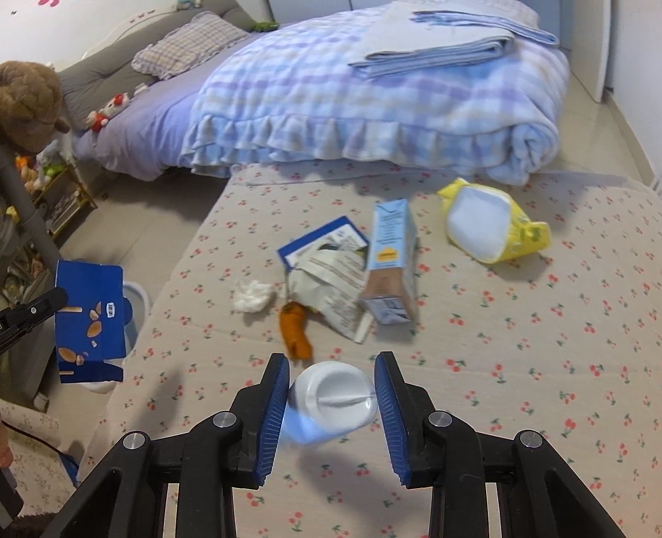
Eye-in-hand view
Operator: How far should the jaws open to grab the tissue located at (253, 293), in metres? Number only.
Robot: 0.049
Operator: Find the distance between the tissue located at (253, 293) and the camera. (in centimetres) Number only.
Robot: 31.0
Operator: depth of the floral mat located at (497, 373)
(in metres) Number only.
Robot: 0.218
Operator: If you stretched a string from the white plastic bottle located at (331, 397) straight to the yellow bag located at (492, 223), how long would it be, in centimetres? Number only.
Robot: 24.1
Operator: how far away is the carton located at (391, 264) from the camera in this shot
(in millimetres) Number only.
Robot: 250
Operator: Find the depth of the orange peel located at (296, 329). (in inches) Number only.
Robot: 10.8
